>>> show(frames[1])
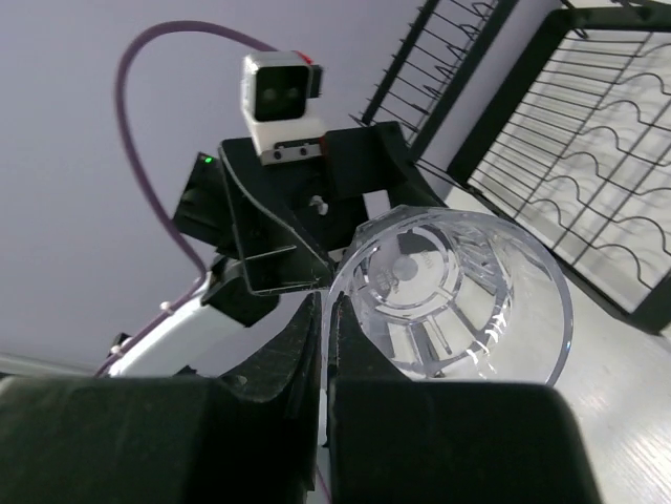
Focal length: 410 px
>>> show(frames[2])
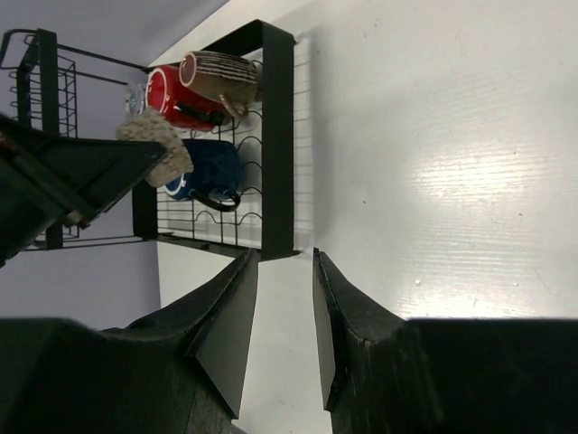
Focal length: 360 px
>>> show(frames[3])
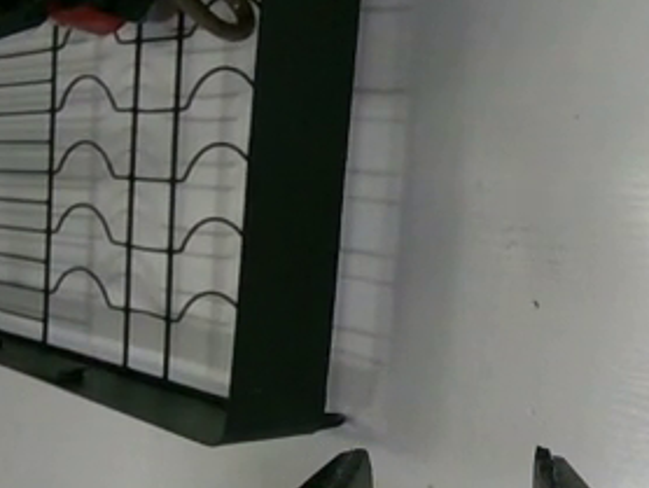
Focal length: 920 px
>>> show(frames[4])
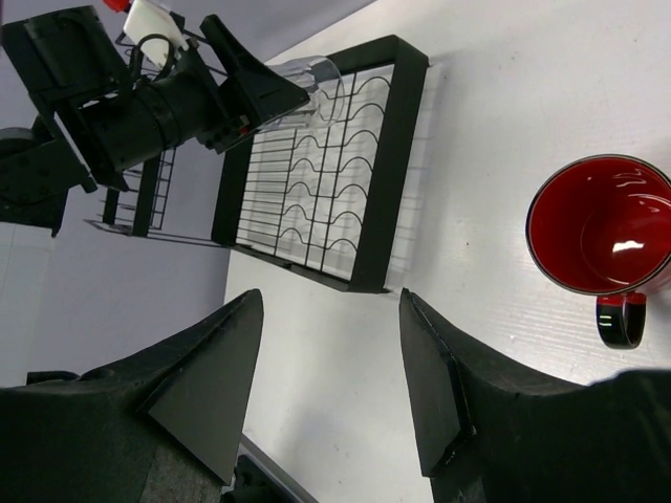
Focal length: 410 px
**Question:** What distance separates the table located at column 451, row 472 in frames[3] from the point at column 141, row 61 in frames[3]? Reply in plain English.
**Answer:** Roughly 0.282 m.

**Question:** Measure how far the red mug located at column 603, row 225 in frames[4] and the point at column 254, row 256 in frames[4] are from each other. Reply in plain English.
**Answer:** 0.468 m

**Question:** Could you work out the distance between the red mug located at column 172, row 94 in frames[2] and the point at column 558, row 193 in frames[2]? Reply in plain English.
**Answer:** My estimate is 0.449 m.

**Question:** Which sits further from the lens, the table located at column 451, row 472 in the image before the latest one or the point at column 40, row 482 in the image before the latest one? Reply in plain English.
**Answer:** the point at column 40, row 482 in the image before the latest one

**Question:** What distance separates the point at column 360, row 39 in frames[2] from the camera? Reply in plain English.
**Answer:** Estimated at 0.387 m.

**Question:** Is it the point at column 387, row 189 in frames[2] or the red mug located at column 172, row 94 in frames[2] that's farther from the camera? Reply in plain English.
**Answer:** The red mug located at column 172, row 94 in frames[2] is further.

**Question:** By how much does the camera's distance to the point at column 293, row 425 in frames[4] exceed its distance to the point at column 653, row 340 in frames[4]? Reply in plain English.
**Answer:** The point at column 293, row 425 in frames[4] sits 0.319 m further back.

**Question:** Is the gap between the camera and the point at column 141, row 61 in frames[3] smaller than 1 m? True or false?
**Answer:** True.

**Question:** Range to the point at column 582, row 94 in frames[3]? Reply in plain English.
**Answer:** About 0.337 m from the camera.

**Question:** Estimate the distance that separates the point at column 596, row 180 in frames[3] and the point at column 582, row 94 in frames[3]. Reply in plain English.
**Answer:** The distance is about 0.033 m.

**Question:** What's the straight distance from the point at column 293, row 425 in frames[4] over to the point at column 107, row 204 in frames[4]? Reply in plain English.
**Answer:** That's roughly 0.436 m.

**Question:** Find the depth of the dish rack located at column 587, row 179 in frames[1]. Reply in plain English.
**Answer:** Maybe 0.501 m.

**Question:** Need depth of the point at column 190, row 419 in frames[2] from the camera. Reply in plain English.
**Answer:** 0.072 m.

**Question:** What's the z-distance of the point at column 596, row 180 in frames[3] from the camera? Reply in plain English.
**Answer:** 0.330 m or so.

